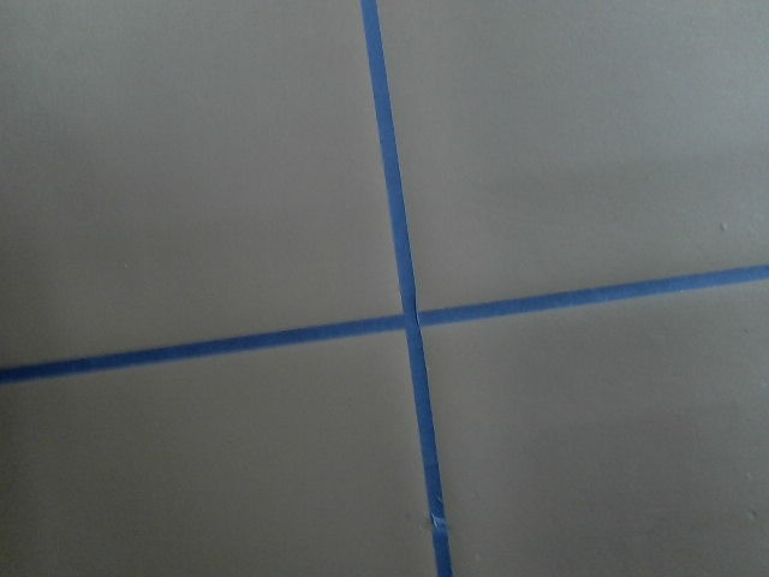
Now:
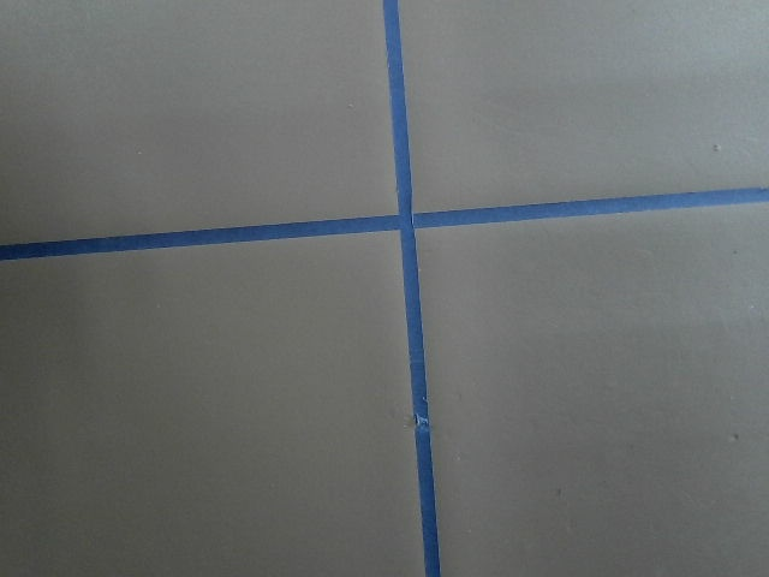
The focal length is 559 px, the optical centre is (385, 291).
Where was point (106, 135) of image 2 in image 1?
[88, 248]
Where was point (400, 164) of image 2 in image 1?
[402, 261]
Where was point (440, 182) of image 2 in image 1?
[444, 278]
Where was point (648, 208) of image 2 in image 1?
[657, 292]
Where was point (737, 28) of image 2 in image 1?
[738, 102]
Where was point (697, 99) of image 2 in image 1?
[701, 178]
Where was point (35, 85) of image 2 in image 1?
[7, 199]
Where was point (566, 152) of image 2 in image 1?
[571, 239]
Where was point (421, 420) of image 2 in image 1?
[437, 520]
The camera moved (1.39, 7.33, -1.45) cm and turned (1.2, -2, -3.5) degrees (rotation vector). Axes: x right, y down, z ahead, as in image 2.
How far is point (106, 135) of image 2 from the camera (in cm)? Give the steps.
In image 1: (88, 248)
Lens distortion: small
Corrected for the turn = (88, 248) rotated by (-1.2, 2, 3.5) degrees = (116, 243)
Shift in y = 243 - 135 = 108 px
Pixels from centre = 243 - 291 = -48 px
Depth = (focal length * move down - pixels from centre * move ahead) / shift = (559 * 7.33 - (-48) * (-1.45)) / 108 = (4097.47 - 69.6) / 108 = 4027.87 / 108 = 37.3 cm
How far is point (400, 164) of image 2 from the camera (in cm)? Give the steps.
In image 1: (402, 261)
Lens distortion: small
Corrected for the turn = (402, 261) rotated by (-1.2, 2, 3.5) degrees = (423, 274)
Shift in y = 274 - 164 = 110 px
Pixels from centre = 274 - 291 = -17 px
Depth = (focal length * move down - pixels from centre * move ahead) / shift = (559 * 7.33 - (-17) * (-1.45)) / 110 = (4097.47 - 24.65) / 110 = 4072.82 / 110 = 37.0 cm
